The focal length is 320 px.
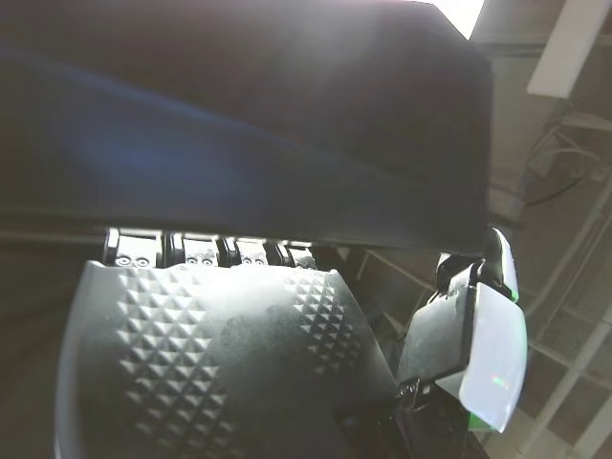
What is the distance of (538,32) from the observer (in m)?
1.559

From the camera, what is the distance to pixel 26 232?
0.553 metres

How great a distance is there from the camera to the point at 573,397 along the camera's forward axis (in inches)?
75.56

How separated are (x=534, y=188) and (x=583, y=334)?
941 millimetres

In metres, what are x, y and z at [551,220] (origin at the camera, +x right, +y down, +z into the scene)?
(1.361, -0.186, 1.811)

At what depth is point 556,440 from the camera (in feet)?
6.511

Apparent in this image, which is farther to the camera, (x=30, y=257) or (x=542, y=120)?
(x=542, y=120)

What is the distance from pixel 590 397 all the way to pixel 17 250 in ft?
8.894

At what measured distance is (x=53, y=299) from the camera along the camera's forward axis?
0.540 meters

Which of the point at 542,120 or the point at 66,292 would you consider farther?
the point at 542,120

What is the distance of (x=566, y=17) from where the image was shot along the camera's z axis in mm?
1345

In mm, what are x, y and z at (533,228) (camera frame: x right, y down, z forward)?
(1283, -145, 1857)

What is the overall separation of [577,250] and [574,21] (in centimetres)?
117.0

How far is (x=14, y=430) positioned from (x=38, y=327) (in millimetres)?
167

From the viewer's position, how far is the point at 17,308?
1.629 feet

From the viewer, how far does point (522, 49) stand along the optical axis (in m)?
1.617

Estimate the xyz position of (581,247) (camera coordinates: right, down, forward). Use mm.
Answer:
(1534, -31, 1795)

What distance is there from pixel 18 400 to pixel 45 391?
0.031 meters

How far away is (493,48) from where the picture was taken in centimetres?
169.4

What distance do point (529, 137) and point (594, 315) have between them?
3.687 feet
